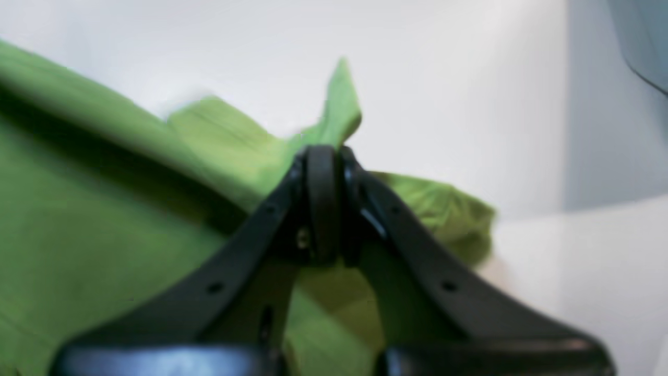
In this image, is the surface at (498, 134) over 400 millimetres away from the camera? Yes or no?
No.
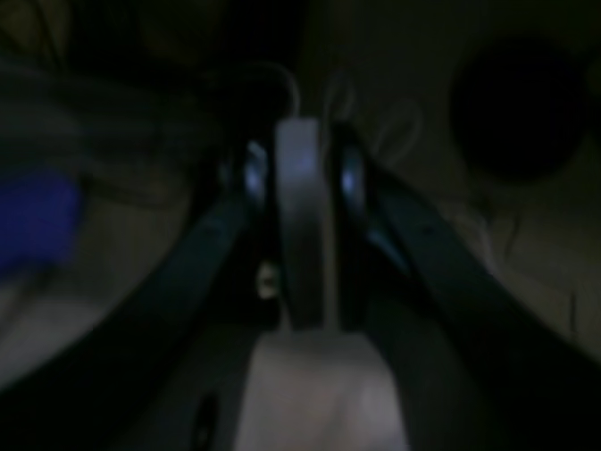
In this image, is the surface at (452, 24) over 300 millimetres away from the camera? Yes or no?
Yes.
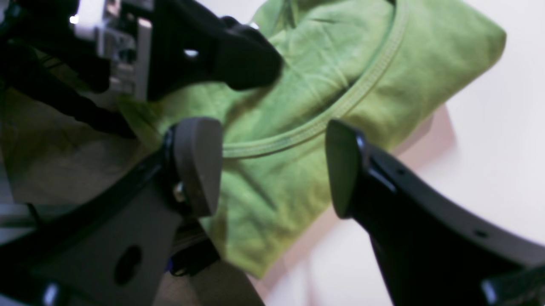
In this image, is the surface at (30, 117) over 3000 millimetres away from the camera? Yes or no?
No.
